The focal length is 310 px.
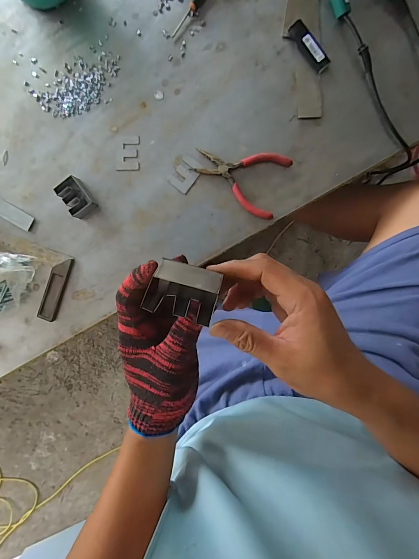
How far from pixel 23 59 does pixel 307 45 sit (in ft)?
1.471

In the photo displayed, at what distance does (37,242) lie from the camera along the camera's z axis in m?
0.514

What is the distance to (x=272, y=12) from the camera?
470 millimetres

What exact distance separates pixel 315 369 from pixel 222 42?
0.506m

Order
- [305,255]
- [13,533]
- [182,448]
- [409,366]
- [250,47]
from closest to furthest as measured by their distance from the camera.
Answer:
[182,448] < [409,366] < [250,47] < [305,255] < [13,533]

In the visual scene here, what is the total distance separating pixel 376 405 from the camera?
239 mm

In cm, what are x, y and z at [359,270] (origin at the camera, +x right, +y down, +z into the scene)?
(24.5, -1.5, 50.6)

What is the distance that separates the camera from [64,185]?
18.99 inches

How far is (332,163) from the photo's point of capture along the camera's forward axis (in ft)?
1.585

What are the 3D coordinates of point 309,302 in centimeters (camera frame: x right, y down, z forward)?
(7.4, 1.7, 22.7)

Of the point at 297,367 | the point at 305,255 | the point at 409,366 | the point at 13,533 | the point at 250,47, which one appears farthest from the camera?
the point at 13,533

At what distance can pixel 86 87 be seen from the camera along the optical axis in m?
0.493

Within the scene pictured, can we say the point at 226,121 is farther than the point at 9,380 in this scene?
No

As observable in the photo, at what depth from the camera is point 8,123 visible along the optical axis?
505 millimetres

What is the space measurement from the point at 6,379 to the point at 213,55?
1446 mm

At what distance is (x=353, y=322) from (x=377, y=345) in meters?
0.044

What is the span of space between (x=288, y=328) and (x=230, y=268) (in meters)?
0.066

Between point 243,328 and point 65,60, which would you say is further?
point 65,60

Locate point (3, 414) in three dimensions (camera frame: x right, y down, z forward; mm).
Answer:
(-889, 581, 1333)

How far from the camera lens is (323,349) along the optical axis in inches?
8.94

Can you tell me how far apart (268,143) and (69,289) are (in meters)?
0.407

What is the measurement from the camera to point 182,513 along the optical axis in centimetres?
31.3

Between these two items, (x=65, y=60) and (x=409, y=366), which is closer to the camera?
(x=409, y=366)
